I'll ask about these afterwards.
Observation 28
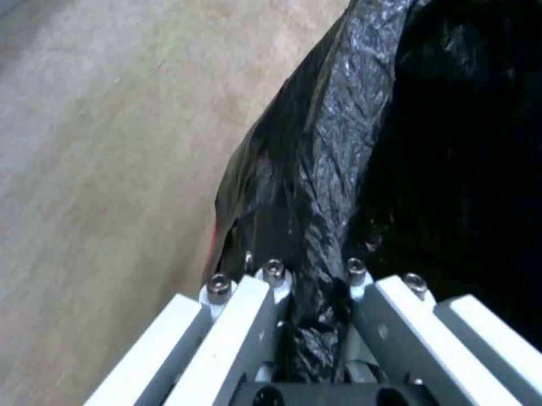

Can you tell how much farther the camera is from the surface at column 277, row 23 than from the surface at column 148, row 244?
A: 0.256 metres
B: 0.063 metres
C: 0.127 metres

A

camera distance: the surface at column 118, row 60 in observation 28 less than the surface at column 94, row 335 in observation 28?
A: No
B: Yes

A

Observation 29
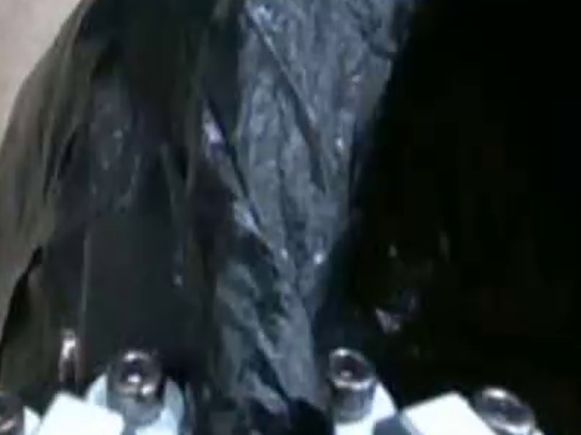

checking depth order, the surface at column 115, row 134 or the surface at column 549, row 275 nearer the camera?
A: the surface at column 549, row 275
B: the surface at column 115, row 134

B

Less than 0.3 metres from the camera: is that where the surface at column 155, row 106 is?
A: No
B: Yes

B

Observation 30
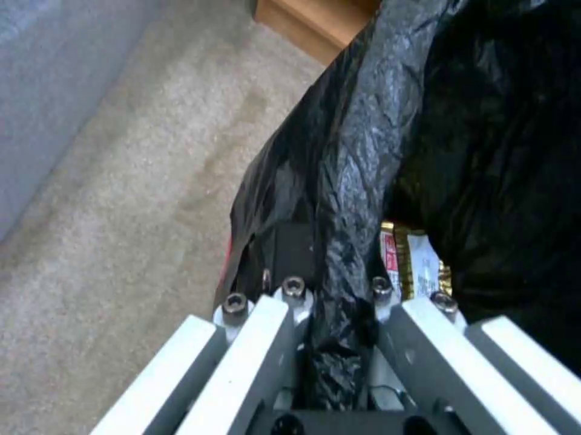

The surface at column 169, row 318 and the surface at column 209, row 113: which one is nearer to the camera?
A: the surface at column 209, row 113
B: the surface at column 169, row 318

B

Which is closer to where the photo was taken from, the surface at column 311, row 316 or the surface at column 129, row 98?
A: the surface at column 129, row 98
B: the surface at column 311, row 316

B

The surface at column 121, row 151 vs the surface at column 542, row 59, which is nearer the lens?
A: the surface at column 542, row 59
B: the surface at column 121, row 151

A

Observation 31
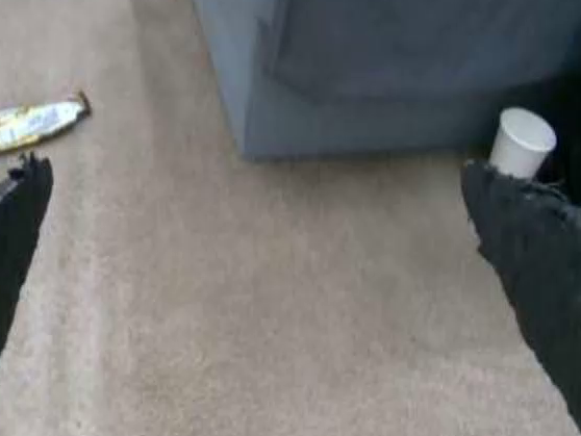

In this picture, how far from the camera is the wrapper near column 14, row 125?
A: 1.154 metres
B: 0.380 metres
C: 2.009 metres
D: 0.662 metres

D

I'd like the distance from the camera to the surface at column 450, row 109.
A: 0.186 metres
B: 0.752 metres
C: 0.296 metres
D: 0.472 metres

B

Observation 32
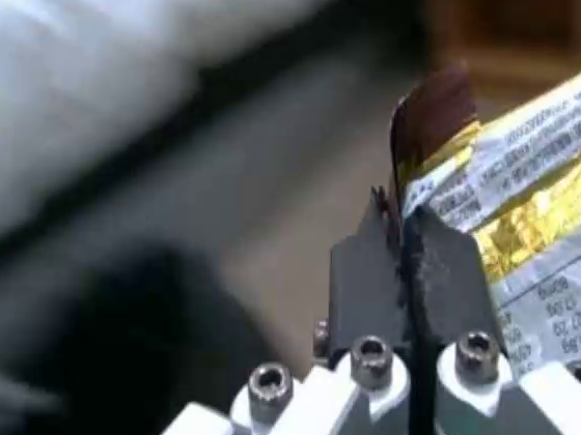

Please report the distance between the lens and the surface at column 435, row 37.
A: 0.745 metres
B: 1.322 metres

B

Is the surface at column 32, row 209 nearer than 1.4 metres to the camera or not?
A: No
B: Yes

B

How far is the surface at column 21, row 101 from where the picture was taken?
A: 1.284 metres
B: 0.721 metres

B

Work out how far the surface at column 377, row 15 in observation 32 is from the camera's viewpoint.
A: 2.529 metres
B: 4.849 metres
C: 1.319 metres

C

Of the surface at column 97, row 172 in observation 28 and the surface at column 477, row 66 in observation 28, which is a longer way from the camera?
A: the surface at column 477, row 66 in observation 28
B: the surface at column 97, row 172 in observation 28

B

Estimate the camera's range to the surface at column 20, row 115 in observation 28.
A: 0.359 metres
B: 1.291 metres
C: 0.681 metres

A

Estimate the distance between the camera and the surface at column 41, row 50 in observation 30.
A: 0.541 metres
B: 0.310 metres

B

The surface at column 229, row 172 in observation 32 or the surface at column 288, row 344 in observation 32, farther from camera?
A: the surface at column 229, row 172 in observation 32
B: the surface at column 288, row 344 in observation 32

A

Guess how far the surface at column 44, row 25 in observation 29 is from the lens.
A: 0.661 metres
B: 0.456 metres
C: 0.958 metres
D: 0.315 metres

B

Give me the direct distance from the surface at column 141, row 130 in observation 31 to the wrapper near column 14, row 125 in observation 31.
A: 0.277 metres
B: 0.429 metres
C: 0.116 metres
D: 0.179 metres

D

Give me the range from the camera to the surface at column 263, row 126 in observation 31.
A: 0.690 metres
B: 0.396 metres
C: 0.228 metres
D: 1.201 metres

A

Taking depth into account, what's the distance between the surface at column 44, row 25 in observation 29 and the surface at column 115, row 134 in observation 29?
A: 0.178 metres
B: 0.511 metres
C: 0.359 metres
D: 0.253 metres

C

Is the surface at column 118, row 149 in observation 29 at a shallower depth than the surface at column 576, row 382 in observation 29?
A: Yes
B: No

A

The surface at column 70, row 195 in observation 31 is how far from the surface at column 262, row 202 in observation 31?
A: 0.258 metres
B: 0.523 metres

A

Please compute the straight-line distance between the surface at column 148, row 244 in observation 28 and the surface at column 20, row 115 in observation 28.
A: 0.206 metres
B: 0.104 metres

A

